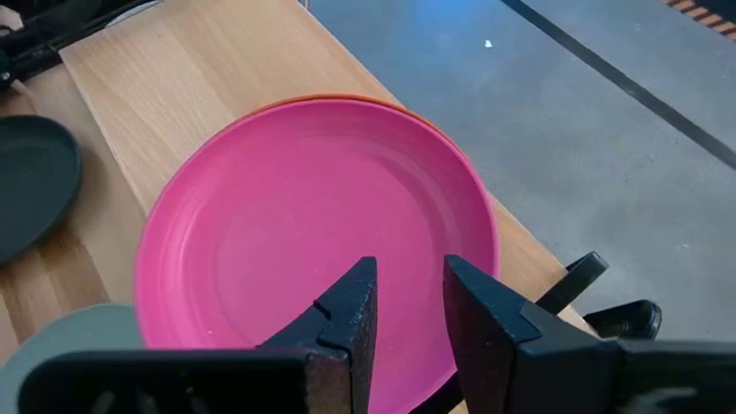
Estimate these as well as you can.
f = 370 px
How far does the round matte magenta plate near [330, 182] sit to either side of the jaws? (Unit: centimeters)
left by 4.0cm
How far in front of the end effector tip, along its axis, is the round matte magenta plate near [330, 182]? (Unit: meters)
0.137m
